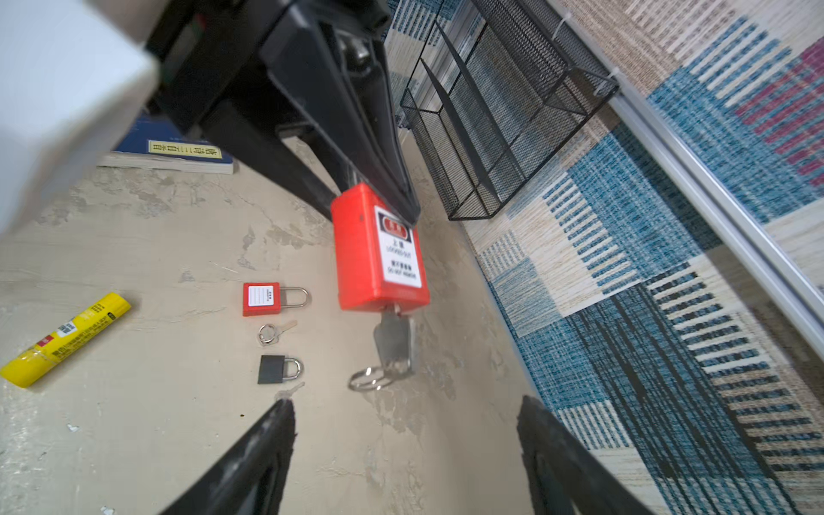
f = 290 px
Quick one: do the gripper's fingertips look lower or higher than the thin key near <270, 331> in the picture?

Lower.

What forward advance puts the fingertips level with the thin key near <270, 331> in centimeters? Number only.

25.1

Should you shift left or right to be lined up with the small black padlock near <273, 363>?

left

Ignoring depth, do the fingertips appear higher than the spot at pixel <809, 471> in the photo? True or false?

True.

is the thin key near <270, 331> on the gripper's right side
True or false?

False.

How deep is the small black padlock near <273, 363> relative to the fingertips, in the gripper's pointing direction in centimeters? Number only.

21.2

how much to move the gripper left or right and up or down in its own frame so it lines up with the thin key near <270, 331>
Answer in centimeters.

left: 18.4, down: 18.0

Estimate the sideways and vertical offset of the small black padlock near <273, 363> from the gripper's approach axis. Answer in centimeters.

left: 16.9, down: 19.7

